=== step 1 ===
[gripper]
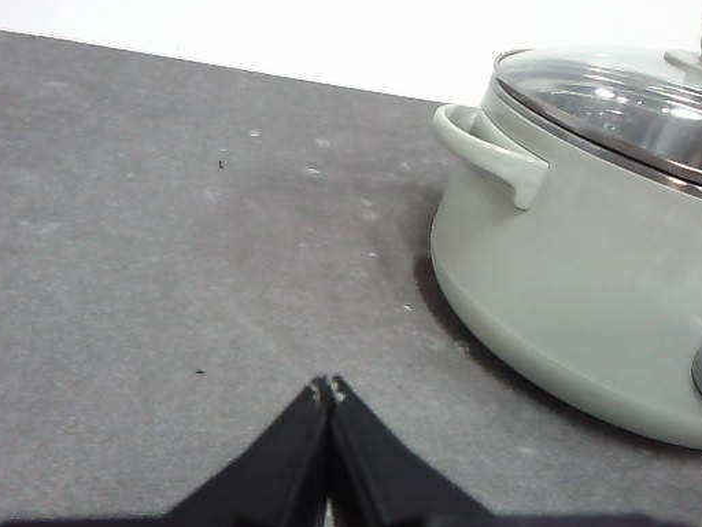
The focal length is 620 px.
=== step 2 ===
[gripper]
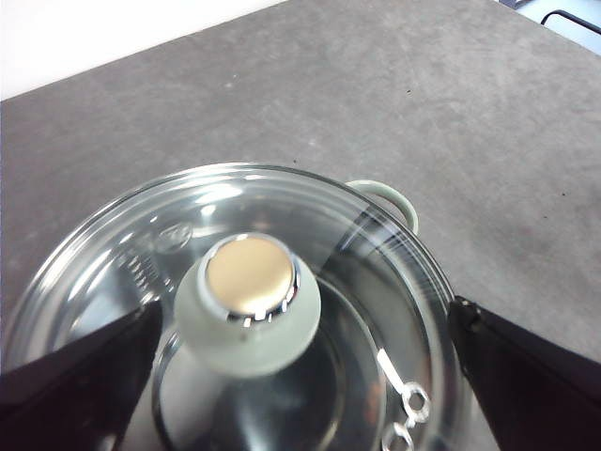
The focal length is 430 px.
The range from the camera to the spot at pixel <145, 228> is 28 cm.
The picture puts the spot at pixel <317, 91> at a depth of 60 cm.
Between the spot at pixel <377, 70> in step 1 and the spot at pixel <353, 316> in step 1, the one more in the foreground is the spot at pixel <353, 316> in step 1.
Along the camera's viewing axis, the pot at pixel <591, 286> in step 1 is 28 cm out.
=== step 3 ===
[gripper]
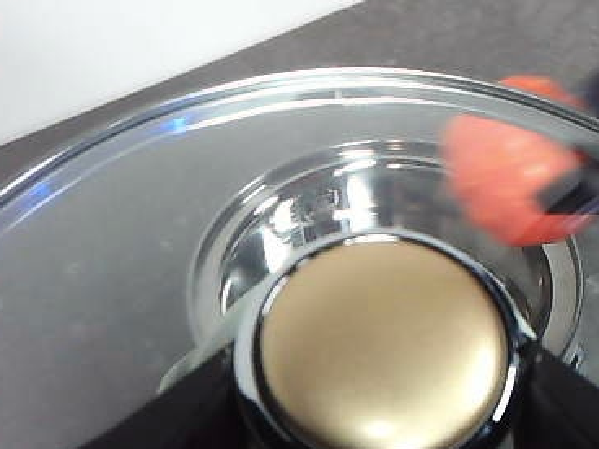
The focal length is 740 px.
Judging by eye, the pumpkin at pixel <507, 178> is 21 cm from the camera.
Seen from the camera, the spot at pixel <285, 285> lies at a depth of 11 cm.
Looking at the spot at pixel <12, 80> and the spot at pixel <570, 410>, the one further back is the spot at pixel <12, 80>.
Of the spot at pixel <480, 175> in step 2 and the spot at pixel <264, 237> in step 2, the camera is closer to the spot at pixel <264, 237> in step 2.
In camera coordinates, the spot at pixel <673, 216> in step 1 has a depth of 26 cm.
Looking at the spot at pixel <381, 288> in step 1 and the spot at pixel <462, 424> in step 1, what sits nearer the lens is the spot at pixel <462, 424> in step 1.
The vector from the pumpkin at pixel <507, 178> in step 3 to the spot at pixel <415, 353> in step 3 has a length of 12 cm.
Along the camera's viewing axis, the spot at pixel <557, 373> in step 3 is 11 cm out.
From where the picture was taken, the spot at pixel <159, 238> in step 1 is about 39 cm away.
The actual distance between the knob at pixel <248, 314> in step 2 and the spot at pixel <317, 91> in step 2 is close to 47 cm.
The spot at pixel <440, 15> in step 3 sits 88 cm from the camera.
